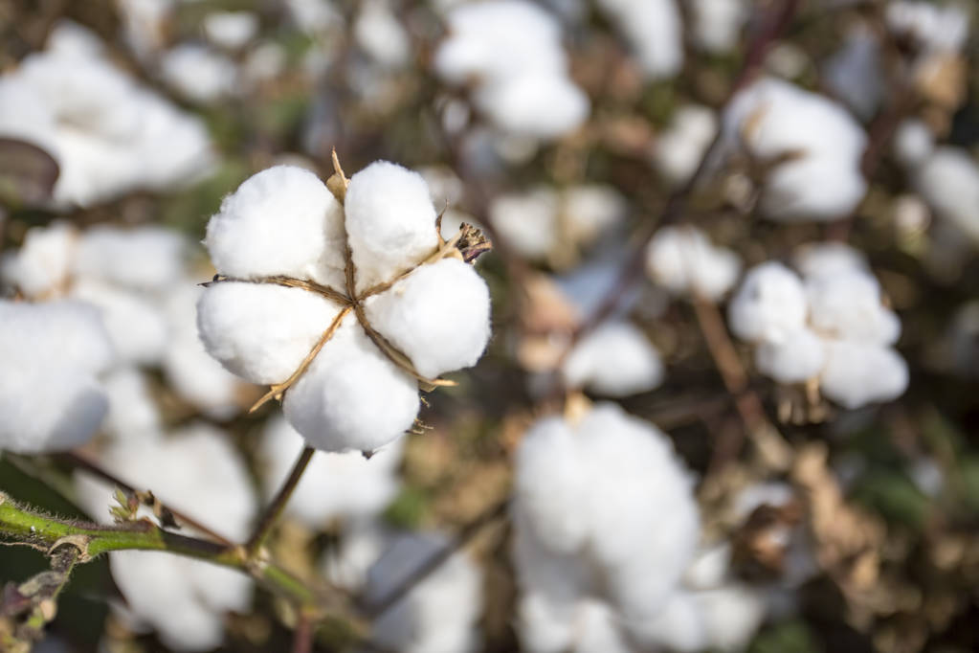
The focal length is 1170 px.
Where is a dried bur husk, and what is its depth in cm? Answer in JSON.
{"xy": [355, 301], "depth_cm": 24.7}
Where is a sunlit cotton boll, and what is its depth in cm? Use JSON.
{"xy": [799, 149], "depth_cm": 43.3}
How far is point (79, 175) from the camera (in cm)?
46.0
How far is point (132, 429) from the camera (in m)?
0.462
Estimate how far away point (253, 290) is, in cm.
23.8
